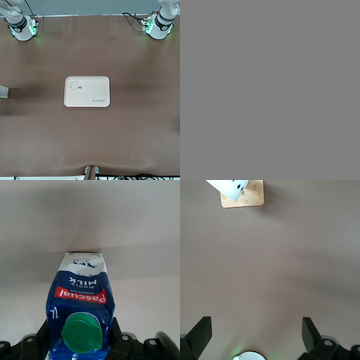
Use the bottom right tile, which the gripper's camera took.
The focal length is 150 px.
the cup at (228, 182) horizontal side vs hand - Left.
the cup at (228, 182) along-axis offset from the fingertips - 183 mm.
